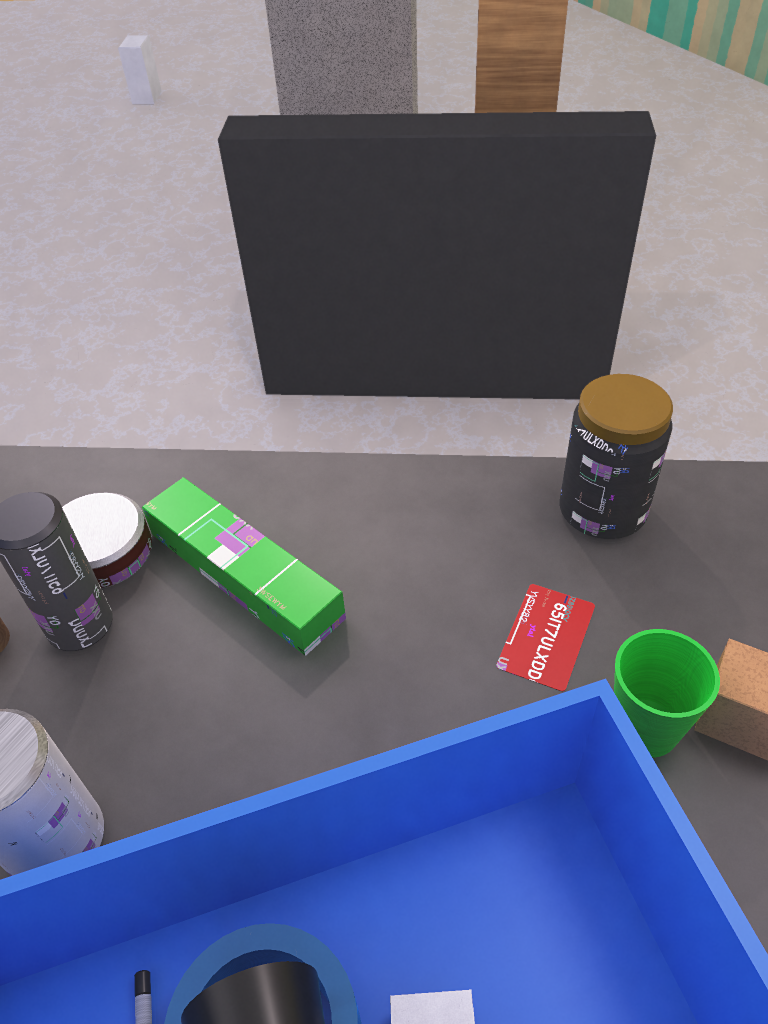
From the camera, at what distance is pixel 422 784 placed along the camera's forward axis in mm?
506

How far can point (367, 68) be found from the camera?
2.409 metres

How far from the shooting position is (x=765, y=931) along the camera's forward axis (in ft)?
1.707

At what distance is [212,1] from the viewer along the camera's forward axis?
4.267 meters

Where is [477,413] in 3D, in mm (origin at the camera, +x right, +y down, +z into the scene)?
(235, -248, 2161)

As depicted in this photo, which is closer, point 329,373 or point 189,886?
point 189,886

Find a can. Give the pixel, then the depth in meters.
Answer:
(40, 799), 0.489 meters

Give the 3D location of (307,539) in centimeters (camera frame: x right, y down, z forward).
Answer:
(-6.6, 2.4, 74.3)

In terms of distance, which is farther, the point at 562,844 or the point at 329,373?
the point at 329,373

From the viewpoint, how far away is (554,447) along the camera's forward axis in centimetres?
206.8

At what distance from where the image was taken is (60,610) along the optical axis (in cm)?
63.3

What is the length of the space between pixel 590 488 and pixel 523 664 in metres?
0.151

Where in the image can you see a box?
(246, 565)

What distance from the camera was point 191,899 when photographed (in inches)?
20.33

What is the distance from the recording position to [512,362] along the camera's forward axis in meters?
2.103

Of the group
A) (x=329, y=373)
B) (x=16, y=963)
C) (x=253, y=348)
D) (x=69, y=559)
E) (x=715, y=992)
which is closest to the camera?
(x=715, y=992)

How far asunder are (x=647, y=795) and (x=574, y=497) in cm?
29.3

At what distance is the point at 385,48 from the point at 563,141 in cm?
93.9

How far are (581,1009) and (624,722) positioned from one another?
0.169 meters
